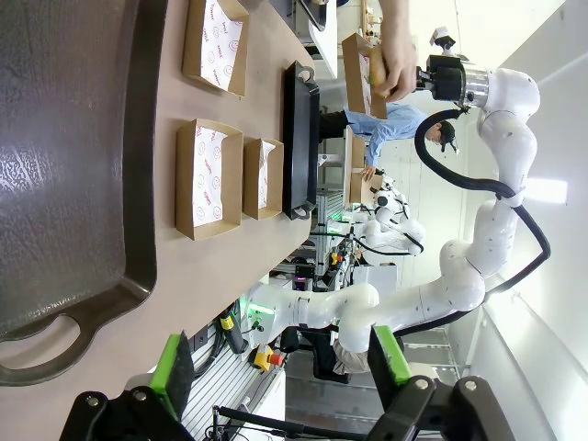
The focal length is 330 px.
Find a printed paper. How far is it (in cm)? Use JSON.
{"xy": [207, 206], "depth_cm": 45.6}
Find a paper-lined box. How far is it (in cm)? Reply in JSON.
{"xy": [262, 152], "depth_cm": 58.9}
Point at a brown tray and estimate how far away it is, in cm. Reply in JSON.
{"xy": [80, 62], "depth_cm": 22.0}
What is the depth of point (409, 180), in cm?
431.0
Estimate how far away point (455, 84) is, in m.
0.528
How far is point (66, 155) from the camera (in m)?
0.224
